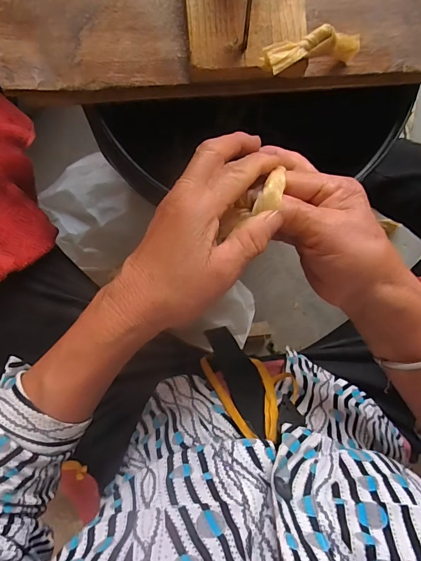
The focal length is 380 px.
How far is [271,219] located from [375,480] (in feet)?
0.568

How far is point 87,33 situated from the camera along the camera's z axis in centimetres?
28.7

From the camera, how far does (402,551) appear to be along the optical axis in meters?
0.181

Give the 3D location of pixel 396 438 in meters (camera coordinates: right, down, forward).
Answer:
(0.193, 0.165, 0.391)

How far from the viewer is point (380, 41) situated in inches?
12.47

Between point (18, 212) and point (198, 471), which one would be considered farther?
point (18, 212)

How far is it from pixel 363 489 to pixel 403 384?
0.086 metres

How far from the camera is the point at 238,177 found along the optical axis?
0.785ft

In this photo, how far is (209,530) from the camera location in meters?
0.199

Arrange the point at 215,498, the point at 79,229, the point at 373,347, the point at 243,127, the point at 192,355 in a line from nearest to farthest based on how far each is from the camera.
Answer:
1. the point at 215,498
2. the point at 373,347
3. the point at 192,355
4. the point at 79,229
5. the point at 243,127

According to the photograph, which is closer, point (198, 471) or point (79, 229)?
point (198, 471)

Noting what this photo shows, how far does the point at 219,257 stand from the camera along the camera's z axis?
0.226 meters

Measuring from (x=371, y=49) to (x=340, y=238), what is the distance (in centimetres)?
19.4

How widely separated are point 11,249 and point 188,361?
213 mm

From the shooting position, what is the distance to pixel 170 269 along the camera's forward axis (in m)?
0.225

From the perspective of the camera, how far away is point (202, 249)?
22.5cm

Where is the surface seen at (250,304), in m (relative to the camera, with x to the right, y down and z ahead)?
(0.073, 0.043, 0.684)

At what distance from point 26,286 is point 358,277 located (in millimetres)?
296

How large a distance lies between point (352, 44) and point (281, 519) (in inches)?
13.05

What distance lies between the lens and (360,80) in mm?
319

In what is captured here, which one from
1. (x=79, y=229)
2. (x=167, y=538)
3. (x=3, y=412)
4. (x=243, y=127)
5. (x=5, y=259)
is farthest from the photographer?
(x=243, y=127)

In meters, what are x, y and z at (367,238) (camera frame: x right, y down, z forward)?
(0.100, -0.027, 0.239)

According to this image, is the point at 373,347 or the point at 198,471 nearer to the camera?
the point at 198,471
